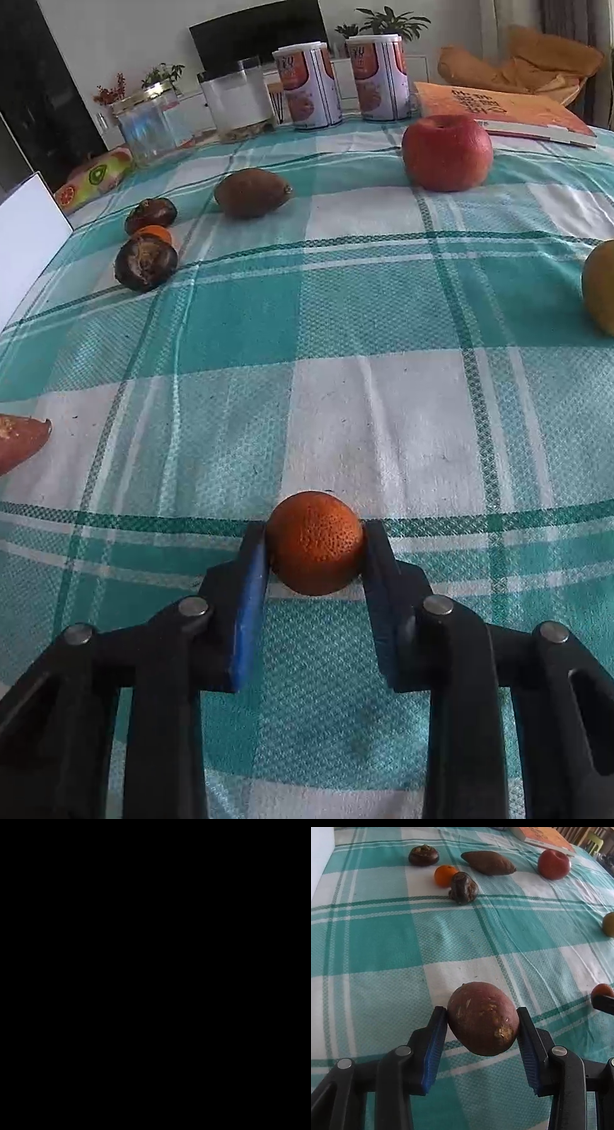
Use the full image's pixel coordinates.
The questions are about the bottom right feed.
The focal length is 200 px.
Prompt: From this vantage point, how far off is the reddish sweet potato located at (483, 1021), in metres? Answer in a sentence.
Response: Seen from the camera, the reddish sweet potato located at (483, 1021) lies at a depth of 0.096 metres.

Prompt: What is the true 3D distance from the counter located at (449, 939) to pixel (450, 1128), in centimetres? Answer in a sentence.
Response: The direct distance between the counter located at (449, 939) and pixel (450, 1128) works out to 18.2 centimetres.

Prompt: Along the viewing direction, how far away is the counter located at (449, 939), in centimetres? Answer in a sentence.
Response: From the lens, the counter located at (449, 939) is about 21.5 centimetres away.

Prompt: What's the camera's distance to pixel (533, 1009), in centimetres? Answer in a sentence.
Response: Relative to the camera, pixel (533, 1009) sits at a depth of 19.7 centimetres.

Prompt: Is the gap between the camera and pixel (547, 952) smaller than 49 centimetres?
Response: yes

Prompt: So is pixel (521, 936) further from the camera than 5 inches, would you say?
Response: yes

